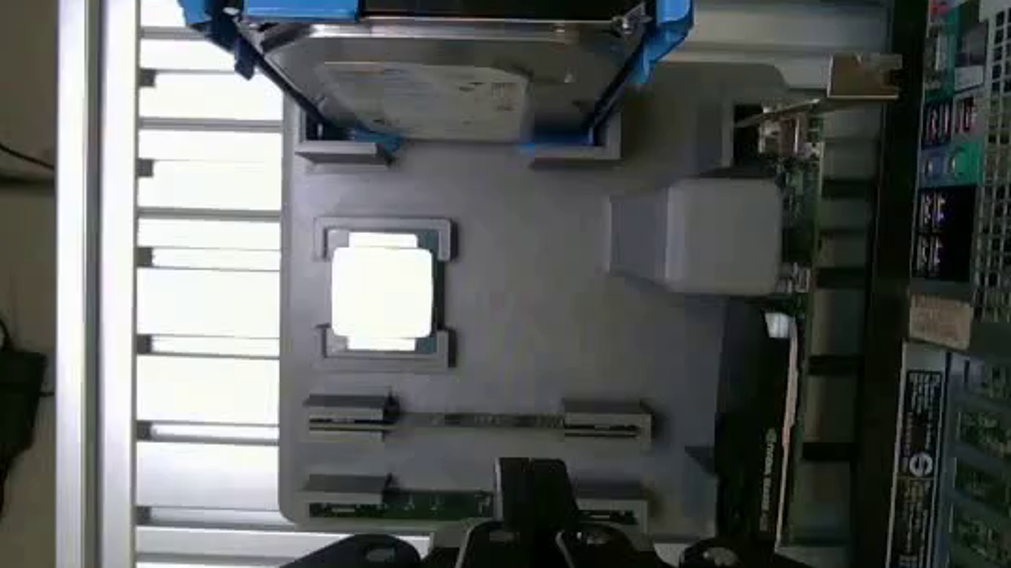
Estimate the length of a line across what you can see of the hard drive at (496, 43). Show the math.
Physical size ≈ 11.5 cm
Edges: (198, 30), (669, 51)
Size in pixels = sqrt((669 - 198)^2 + (51 - 30)^2) = 471 px
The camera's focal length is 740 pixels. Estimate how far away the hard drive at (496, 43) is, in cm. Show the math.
Depth = focal length * physical size / size in pixels = 740 * 11.5 / 471 = 18.1 cm
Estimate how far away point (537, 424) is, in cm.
32.4
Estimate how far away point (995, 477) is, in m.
0.277
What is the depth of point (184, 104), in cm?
33.2
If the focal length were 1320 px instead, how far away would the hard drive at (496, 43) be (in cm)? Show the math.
Depth = focal length * physical size / size in pixels = 1320 * 11.5 / 471 = 32.2 cm
